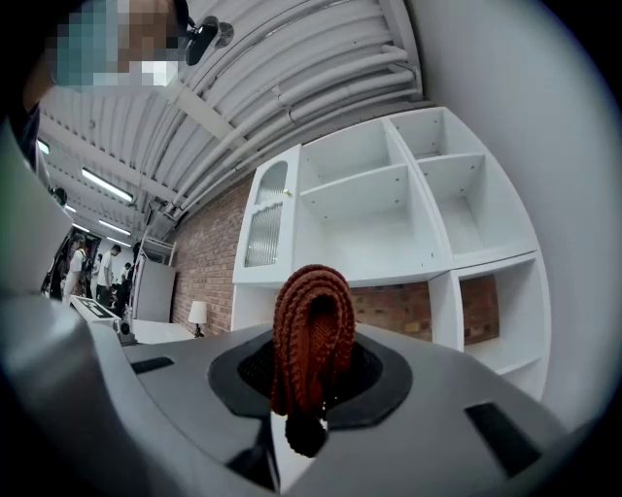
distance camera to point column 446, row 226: 47.2 cm
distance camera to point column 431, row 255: 33.7 cm
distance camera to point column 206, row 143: 144.3 cm
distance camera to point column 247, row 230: 61.7 cm
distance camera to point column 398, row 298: 54.4 cm
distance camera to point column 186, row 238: 211.0 cm
